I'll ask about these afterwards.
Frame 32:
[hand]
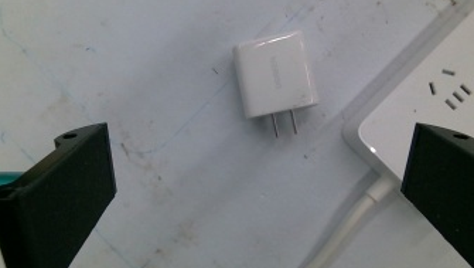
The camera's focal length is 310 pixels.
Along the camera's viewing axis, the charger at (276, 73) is 19.3 centimetres out.
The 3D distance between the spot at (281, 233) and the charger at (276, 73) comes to 11.0 centimetres.
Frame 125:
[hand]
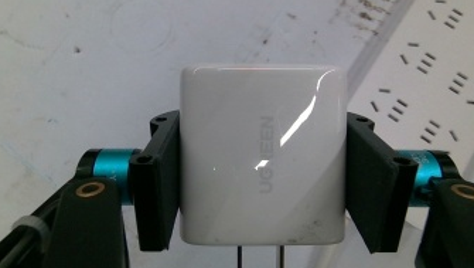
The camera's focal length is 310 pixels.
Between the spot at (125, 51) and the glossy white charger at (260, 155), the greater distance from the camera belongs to the spot at (125, 51).
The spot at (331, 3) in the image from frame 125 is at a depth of 25.5 centimetres.
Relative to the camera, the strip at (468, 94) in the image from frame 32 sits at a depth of 18.7 centimetres.
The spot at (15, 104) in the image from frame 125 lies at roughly 23.0 centimetres from the camera.
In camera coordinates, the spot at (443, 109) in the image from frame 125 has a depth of 21.0 centimetres.
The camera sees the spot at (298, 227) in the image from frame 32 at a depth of 21.6 centimetres.
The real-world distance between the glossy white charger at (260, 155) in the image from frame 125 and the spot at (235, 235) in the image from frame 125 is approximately 2.6 centimetres.
